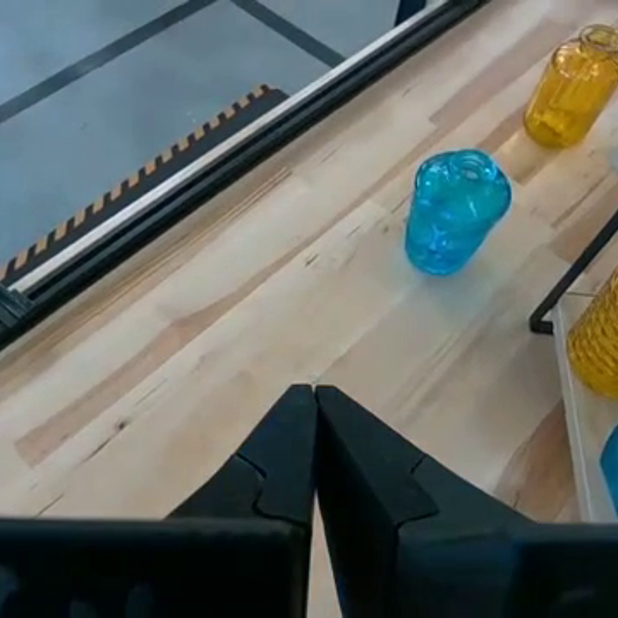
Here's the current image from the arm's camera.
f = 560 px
**Question:** how long is the teal-blue vase at (x=460, y=186) actually, not in the image
Write numbers in words.
**Answer:** ten centimetres

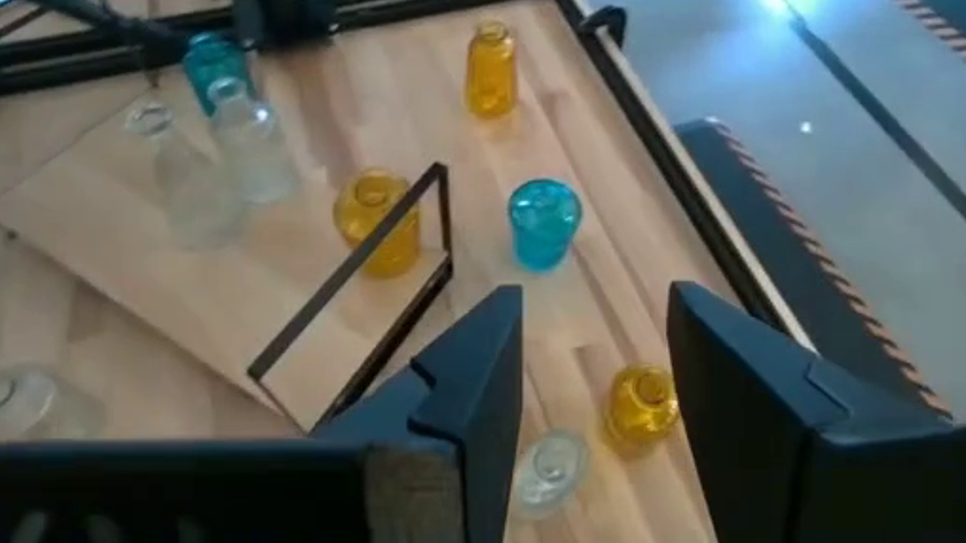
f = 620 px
**Question:** how long is the amber vase at (x=492, y=92) actually, not in the image
Write numbers in words.
**Answer:** eleven centimetres

